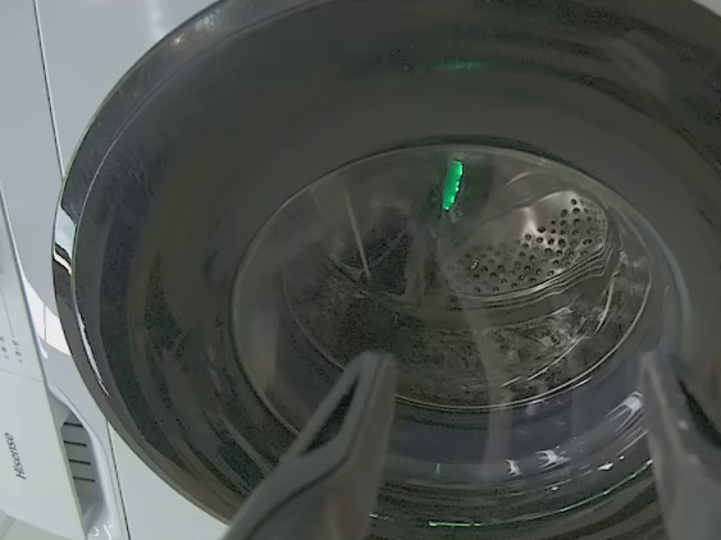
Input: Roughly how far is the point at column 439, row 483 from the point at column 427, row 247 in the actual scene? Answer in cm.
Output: roughly 21.3 cm
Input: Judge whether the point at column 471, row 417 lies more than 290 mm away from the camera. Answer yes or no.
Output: yes
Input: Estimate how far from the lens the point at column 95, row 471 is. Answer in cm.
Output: roughly 56.4 cm
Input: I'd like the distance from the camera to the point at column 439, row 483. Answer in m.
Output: roughly 0.521 m
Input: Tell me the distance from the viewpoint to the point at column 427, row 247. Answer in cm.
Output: roughly 43.8 cm
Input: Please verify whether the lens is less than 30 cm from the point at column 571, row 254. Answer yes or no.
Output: no
